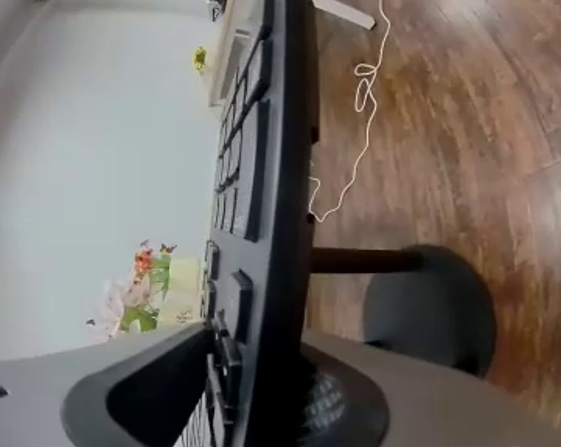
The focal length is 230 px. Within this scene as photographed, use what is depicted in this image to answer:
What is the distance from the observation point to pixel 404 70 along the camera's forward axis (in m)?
0.913

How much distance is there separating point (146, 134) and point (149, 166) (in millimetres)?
251

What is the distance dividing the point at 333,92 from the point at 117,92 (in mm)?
1551

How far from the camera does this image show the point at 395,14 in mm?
886

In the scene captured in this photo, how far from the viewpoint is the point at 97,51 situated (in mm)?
1257

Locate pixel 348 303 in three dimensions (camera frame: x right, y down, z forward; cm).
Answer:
(35.3, 40.6, 120.2)

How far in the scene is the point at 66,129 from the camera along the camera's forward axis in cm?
111.3

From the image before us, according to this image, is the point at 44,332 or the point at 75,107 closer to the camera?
the point at 44,332

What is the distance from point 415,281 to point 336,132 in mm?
937

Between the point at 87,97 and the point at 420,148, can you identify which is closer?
the point at 420,148

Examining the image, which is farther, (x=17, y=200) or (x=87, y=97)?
(x=87, y=97)

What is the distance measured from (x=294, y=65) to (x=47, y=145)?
1.883 metres

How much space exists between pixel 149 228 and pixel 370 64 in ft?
5.176

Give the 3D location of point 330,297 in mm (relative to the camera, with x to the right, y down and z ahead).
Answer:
(284, 413, 1334)

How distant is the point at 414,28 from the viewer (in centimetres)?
82.2

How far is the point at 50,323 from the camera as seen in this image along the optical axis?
94.2 centimetres

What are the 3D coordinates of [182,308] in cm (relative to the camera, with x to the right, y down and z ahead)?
(-17.4, 16.1, 40.2)

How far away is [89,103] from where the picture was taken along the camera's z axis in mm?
1201

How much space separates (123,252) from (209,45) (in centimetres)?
186.5

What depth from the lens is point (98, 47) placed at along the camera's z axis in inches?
49.79

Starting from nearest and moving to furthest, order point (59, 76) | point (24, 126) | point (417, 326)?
1. point (417, 326)
2. point (24, 126)
3. point (59, 76)

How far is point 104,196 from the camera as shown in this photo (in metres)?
1.190

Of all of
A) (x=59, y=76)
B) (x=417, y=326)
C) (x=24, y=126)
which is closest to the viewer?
(x=417, y=326)
